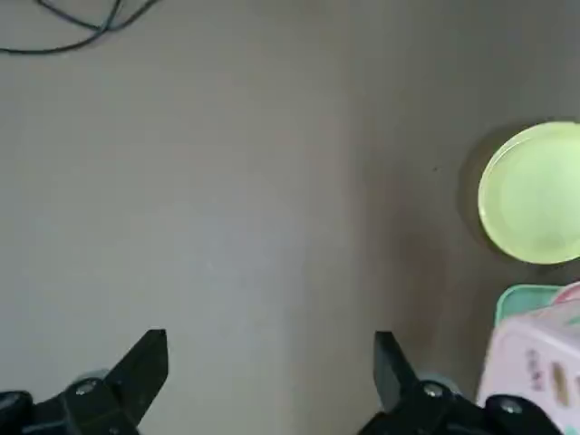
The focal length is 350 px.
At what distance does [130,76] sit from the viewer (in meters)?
0.494

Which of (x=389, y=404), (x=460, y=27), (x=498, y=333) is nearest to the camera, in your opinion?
(x=389, y=404)

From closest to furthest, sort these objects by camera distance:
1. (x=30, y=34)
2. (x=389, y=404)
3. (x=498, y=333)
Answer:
(x=389, y=404), (x=498, y=333), (x=30, y=34)

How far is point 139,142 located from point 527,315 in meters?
0.500

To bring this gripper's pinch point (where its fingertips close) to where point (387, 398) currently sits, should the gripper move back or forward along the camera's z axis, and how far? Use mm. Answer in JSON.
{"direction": "back", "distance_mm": 38}

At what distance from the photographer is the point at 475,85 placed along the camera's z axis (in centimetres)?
46.1

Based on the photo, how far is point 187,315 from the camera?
535mm

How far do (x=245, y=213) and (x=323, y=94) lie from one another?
0.198 m

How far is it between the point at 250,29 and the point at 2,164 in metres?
0.421

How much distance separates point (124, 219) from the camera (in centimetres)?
52.2

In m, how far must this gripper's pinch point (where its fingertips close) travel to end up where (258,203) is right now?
0.358

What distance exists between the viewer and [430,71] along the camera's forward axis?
463 millimetres

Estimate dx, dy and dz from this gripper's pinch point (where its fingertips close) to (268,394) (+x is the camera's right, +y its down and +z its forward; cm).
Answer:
(-2.7, 21.6, 38.6)

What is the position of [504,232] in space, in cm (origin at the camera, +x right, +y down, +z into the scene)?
(29.1, 1.4, 47.7)

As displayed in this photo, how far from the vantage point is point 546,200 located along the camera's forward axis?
471 millimetres

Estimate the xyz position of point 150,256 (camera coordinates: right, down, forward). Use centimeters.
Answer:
(-21.1, 5.0, 52.7)

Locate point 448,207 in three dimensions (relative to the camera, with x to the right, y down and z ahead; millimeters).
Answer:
(217, -20, 485)

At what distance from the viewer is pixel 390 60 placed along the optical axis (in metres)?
0.465

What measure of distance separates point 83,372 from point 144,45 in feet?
1.674

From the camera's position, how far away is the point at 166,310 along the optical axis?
1.759 ft

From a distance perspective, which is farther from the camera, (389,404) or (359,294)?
(359,294)

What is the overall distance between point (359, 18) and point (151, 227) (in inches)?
16.17

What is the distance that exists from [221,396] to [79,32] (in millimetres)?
577

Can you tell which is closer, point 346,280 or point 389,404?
point 389,404

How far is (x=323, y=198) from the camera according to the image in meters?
0.496

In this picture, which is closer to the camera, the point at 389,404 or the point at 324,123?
the point at 389,404

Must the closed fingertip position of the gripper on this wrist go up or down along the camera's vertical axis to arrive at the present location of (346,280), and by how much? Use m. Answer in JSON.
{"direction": "down", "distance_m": 0.033}
